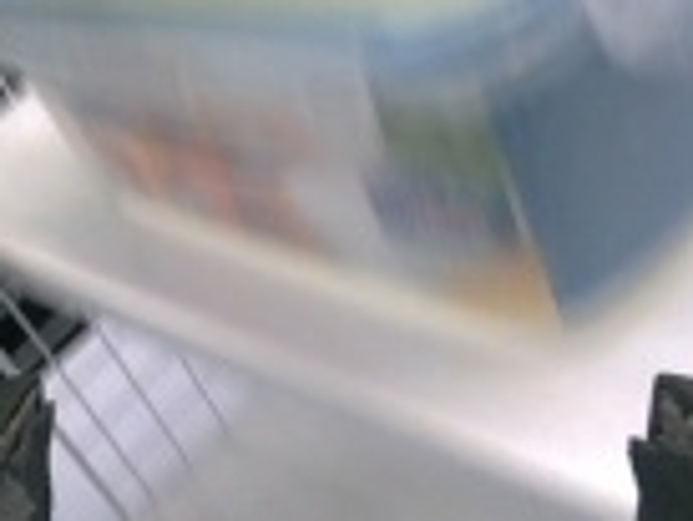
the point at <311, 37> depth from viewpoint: 7.1 in
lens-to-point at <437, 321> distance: 8.5 in
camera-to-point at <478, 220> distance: 7.5 in
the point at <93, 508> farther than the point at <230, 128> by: 12.2 in
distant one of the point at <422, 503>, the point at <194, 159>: the point at <422, 503>
